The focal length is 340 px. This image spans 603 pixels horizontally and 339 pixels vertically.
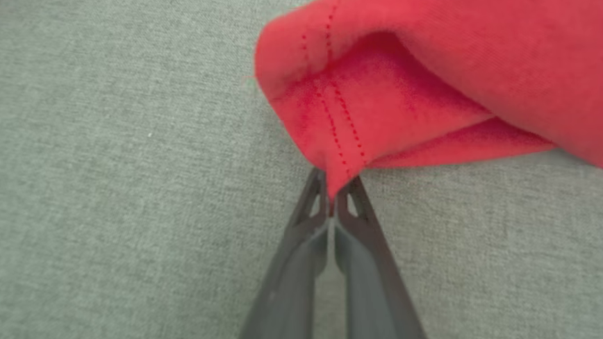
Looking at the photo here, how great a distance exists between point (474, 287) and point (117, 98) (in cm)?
13.7

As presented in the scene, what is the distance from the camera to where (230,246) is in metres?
0.109

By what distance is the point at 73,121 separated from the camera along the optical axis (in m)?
0.121

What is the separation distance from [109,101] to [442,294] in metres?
0.131

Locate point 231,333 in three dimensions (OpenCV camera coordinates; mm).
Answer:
(-20, 46, 102)

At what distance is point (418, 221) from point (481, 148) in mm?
34

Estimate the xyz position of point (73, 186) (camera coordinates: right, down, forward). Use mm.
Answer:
(-73, 5, 114)

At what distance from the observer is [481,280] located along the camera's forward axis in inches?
4.19

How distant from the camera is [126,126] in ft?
0.396

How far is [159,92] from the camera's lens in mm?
126

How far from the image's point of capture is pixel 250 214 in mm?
111

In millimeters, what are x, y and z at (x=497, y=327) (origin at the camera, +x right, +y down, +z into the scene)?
(60, 48, 103)

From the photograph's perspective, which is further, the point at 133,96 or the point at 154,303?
the point at 133,96

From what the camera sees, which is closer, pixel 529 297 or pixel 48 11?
pixel 529 297

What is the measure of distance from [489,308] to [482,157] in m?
0.049

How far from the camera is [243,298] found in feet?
0.341

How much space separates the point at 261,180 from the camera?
0.115m

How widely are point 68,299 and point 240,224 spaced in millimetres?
52

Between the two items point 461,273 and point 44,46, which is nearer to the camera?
point 461,273

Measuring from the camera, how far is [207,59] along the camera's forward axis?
131 millimetres

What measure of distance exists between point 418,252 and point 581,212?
0.061 metres
